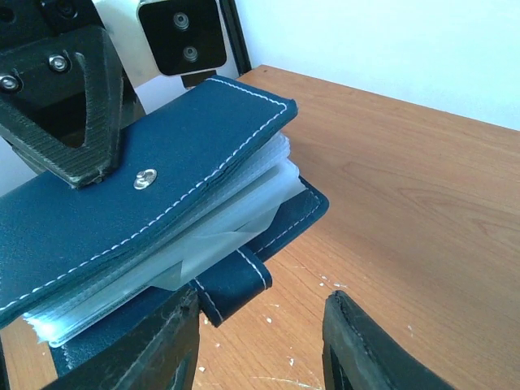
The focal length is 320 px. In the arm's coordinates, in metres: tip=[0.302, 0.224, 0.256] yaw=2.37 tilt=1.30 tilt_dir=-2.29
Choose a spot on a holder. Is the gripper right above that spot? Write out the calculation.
Holder: pixel (162, 210)
Going straight down, the gripper lands at: (264, 301)
Offset right in the image: about -0.025 m
Offset up in the image: about 0.016 m
Image right, in the arm's axes = (cos(yaw), sin(yaw)) = (cos(2.37), sin(2.37)) = (-0.717, 0.697)
Image up, in the arm's axes = (-sin(yaw), cos(yaw)) = (-0.697, -0.717)
Move = offset right * image right + offset up * image up = -0.025 * (-0.717, 0.697) + 0.016 * (-0.697, -0.717) = (0.007, -0.029) m
Goal = tip + move = (0.302, 0.224) + (0.007, -0.029) = (0.309, 0.195) m
Length of the move = sqrt(0.007^2 + (-0.029)^2) = 0.030 m
Lined up (within 0.02 m)? 0.030 >= 0.02, so no
